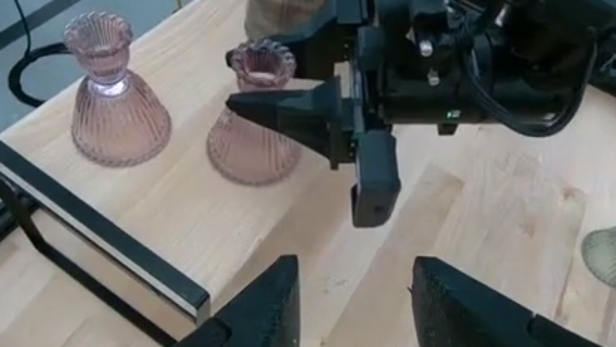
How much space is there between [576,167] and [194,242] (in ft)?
1.67

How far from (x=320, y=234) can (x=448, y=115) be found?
243 mm

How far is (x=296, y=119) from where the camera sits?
0.935ft

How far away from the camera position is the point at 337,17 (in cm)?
29.7

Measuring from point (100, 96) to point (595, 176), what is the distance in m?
0.58

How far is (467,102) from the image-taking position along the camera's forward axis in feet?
0.92

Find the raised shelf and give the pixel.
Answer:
[82,236]

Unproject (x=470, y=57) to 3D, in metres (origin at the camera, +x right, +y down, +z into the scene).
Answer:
(0.088, -0.063, 0.262)

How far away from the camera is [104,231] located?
27.4 centimetres

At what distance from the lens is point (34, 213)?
0.43m

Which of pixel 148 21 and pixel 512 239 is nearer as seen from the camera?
pixel 512 239

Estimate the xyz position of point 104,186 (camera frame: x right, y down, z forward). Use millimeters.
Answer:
(-139, 9, 328)

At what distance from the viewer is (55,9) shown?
182.1 centimetres

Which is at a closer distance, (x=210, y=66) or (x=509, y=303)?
(x=509, y=303)

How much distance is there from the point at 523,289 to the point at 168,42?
42.3 cm

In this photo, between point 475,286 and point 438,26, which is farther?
point 438,26

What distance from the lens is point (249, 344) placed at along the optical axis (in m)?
0.07

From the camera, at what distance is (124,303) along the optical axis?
1.402ft
